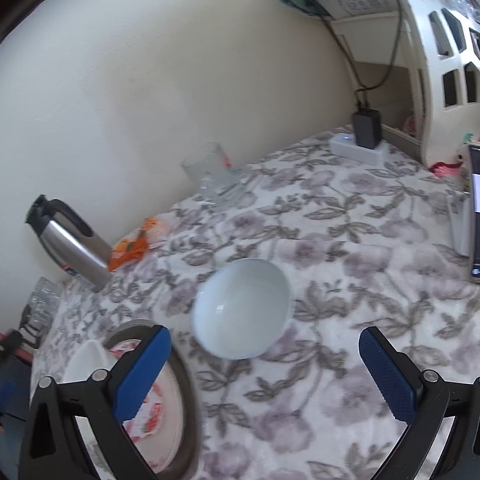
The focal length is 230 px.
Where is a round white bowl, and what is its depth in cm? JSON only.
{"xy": [243, 309], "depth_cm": 26.0}
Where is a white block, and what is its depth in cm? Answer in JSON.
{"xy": [342, 145], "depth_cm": 37.1}
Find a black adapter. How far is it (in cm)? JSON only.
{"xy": [366, 119], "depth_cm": 28.7}
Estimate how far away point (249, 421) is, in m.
0.197
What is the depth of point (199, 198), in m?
0.489
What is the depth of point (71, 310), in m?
0.474
